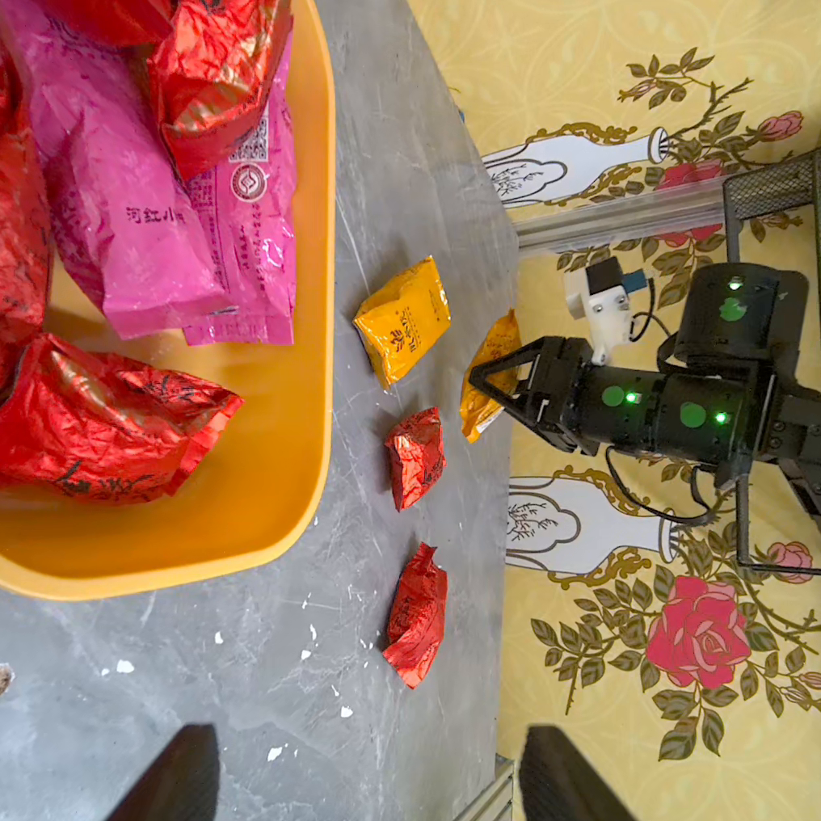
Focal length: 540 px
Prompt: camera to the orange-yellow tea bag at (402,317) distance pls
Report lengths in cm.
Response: About 40.4 centimeters

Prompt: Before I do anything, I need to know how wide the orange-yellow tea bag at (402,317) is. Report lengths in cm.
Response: About 5.9 centimeters

